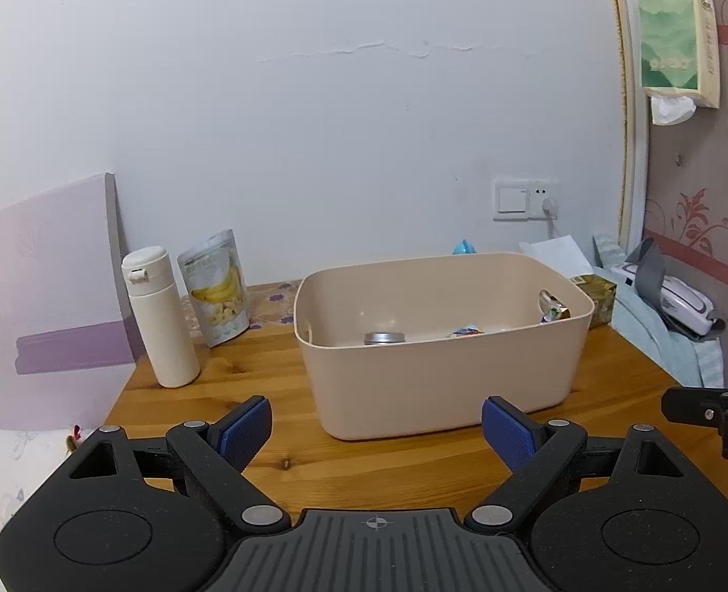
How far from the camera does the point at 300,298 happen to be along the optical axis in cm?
41.4

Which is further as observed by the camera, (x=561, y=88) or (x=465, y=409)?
(x=561, y=88)

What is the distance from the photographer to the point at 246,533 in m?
0.056

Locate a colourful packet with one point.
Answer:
(466, 330)

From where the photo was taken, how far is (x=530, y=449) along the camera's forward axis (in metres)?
0.096

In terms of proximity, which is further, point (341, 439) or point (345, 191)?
point (345, 191)

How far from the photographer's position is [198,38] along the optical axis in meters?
0.574

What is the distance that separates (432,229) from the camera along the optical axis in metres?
0.792

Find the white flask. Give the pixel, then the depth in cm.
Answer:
(159, 316), 42.3 cm

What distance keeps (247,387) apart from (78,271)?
488 mm

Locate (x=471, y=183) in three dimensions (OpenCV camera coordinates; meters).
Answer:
(0.222, -0.234, 0.765)

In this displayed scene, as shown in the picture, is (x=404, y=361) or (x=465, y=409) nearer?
(x=404, y=361)

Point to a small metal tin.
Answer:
[384,337]

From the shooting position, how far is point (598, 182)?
2.618 ft

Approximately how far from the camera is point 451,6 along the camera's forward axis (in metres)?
0.610

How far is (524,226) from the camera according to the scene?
0.818 metres

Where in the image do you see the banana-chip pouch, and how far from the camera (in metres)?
(217,288), 0.554 metres

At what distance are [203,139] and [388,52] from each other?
38.9cm

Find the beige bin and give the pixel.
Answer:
(442,343)

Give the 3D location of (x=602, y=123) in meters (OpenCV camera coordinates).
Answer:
(0.564, -0.418, 0.740)

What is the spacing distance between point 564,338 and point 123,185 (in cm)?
79.4

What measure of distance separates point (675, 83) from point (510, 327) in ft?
1.998
